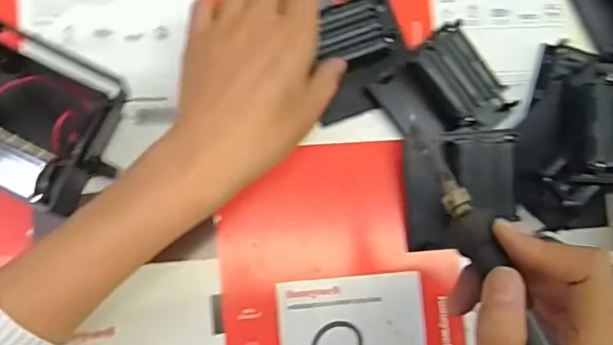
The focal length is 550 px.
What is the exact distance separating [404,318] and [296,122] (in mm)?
161

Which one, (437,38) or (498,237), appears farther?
(437,38)

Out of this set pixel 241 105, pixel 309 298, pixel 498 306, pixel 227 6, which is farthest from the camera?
pixel 309 298

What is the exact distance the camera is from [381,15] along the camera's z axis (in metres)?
0.395

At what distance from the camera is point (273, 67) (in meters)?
0.304

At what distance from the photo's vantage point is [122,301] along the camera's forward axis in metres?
0.355

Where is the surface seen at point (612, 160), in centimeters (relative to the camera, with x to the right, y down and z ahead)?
(19.4, -0.6, 35.5)

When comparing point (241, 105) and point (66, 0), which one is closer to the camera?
point (241, 105)

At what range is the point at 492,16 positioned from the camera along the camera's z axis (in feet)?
1.393

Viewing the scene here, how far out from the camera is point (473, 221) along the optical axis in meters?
0.264

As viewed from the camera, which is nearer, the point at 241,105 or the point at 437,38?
the point at 241,105

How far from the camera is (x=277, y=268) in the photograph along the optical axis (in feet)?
1.217

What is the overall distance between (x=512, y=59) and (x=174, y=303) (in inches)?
11.85

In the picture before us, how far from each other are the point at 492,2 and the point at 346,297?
24.3 cm

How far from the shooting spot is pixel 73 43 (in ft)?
1.251

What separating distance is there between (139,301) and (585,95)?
0.323 meters

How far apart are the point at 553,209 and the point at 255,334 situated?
225 millimetres

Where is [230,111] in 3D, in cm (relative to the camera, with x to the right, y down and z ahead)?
(-4.0, -3.1, 29.6)

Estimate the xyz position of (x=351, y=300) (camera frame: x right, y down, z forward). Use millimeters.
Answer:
(31, 89, 374)

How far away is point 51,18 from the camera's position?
1.260 feet

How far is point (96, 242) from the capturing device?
0.278 meters

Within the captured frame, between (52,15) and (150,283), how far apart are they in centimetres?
19.2

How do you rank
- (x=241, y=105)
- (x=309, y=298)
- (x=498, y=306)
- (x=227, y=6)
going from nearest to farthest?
1. (x=498, y=306)
2. (x=241, y=105)
3. (x=227, y=6)
4. (x=309, y=298)
